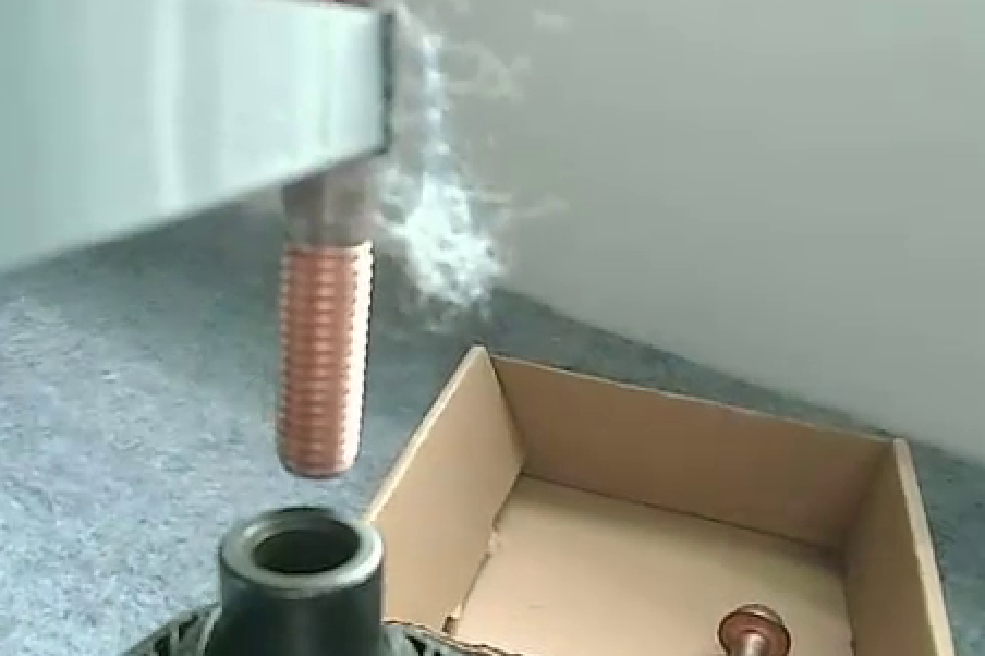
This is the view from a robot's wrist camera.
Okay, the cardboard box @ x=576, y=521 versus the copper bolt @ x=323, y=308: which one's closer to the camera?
The copper bolt sits closer.
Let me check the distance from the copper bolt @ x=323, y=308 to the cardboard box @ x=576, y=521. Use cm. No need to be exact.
My estimate is 28 centimetres.
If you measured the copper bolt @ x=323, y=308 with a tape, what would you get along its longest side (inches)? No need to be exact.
That's around 1 inch.
